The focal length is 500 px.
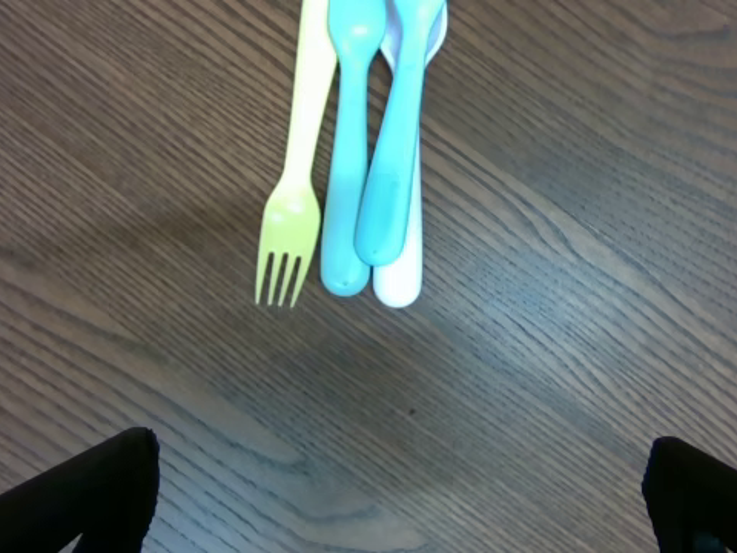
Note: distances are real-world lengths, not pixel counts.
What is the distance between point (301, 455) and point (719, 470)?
187 mm

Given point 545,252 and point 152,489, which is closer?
point 152,489

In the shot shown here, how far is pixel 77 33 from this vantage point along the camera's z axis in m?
0.239

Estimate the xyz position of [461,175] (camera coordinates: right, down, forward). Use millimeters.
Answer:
(44, -47, 230)

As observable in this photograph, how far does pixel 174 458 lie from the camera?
23.3cm

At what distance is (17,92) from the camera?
0.239 metres

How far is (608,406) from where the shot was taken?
0.225 meters

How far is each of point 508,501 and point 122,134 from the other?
9.69 inches

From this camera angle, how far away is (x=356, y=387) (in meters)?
0.230

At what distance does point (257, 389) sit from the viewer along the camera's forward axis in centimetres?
23.2

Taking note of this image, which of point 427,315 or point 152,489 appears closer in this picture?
point 152,489

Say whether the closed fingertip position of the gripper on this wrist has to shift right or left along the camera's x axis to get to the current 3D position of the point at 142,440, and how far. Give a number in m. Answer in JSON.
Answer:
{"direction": "left", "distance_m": 0.047}

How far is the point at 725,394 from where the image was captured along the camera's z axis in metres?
0.223

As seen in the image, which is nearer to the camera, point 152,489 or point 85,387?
point 152,489

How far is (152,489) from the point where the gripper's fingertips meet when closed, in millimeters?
47

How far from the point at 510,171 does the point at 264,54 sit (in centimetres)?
12.7

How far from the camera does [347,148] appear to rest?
0.224 meters

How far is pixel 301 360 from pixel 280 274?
41 millimetres

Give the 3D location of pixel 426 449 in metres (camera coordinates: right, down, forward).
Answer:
(0.027, 0.080, 0.228)

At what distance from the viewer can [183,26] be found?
0.779 ft

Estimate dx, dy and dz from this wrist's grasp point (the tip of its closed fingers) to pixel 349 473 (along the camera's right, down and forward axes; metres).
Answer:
(-0.015, 0.056, 0.134)

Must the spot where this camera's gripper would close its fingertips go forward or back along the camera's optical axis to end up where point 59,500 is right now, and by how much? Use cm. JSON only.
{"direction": "back", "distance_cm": 2.3}

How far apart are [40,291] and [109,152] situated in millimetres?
70

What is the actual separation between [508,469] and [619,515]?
2.25 inches

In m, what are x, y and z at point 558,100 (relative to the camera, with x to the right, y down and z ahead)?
(0.090, -0.083, 0.229)
